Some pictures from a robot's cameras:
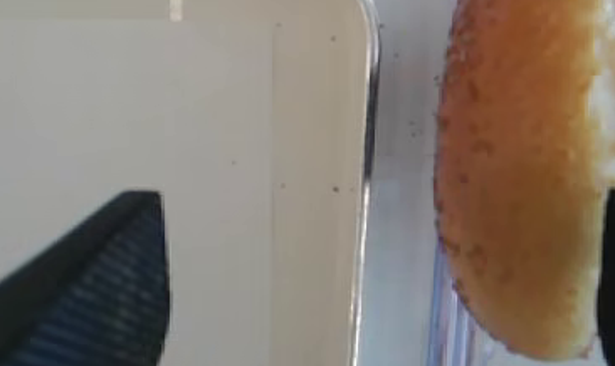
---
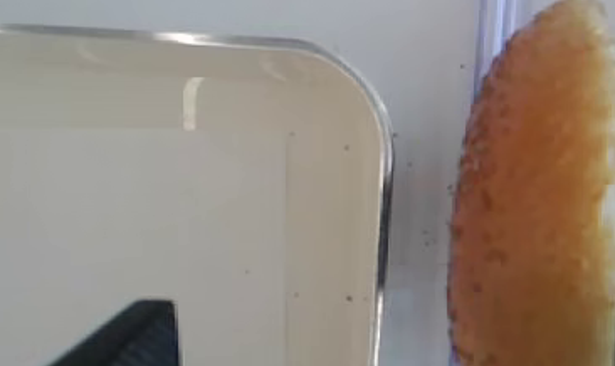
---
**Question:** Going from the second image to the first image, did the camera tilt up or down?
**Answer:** down

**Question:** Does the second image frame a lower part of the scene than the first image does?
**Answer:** no

